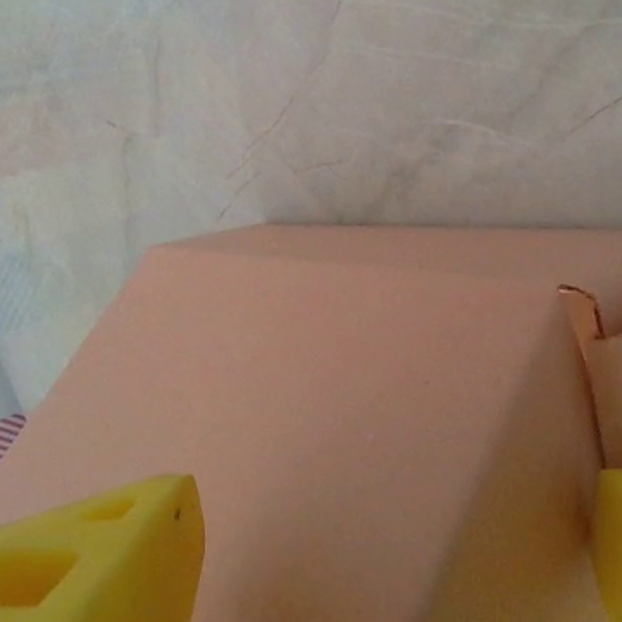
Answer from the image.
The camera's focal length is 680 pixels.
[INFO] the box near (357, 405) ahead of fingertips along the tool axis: 1.4 centimeters.
